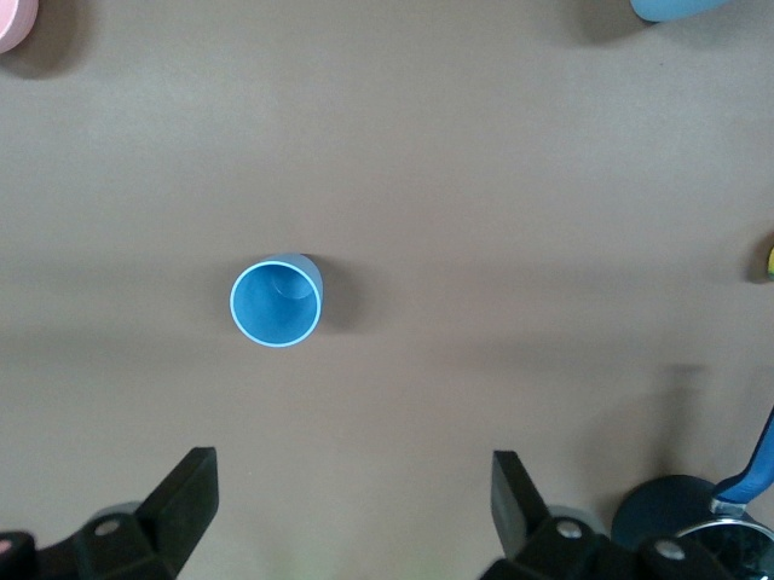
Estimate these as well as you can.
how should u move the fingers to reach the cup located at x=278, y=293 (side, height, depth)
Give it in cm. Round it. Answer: About 11 cm to the left, 2 cm up and 35 cm forward.
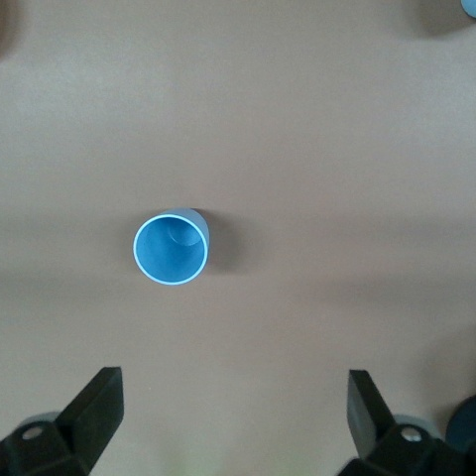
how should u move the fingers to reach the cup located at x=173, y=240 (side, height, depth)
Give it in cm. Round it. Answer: About 11 cm to the left, 2 cm up and 35 cm forward.
